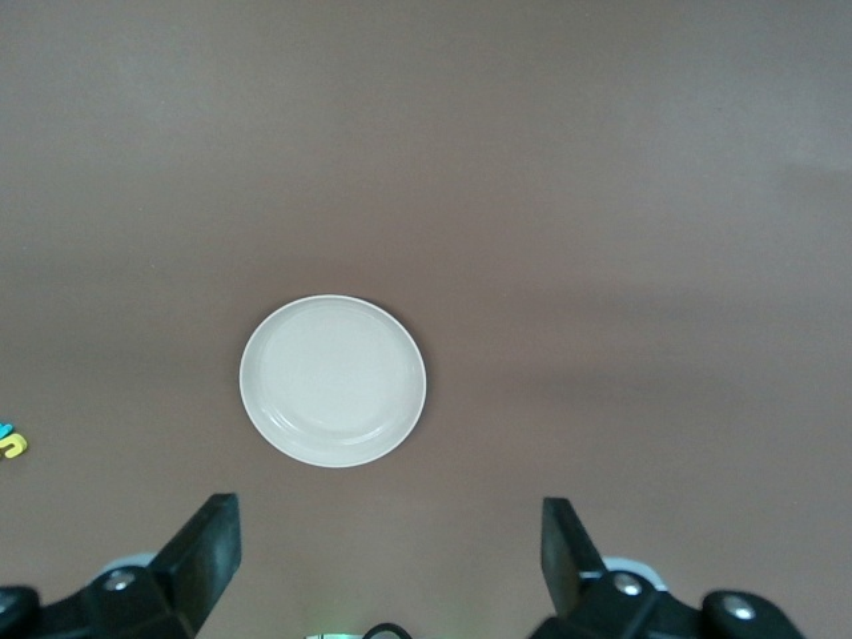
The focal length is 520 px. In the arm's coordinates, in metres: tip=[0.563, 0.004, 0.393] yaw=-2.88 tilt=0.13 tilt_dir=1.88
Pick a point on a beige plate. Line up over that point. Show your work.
Beige plate: at (332, 381)
Where the gripper would land: (413, 287)
Gap right in the image ~ -0.091 m
Gap up in the image ~ -0.105 m
Image right, in the arm's axes = (cos(yaw), sin(yaw)) = (cos(-2.88), sin(-2.88)) = (-0.966, -0.259)
Image up, in the arm's axes = (-sin(yaw), cos(yaw)) = (0.259, -0.966)
Move = gap right * image right + gap up * image up = -0.091 * (-0.966, -0.259) + (-0.105) * (0.259, -0.966) = (0.061, 0.125) m
New position = tip + move = (0.563, 0.004) + (0.061, 0.125) = (0.624, 0.129) m
Length of the move = sqrt(0.061**2 + 0.125**2) = 0.139 m
Lined up before the move (within 0.02 m)? 0.139 >= 0.02, so no
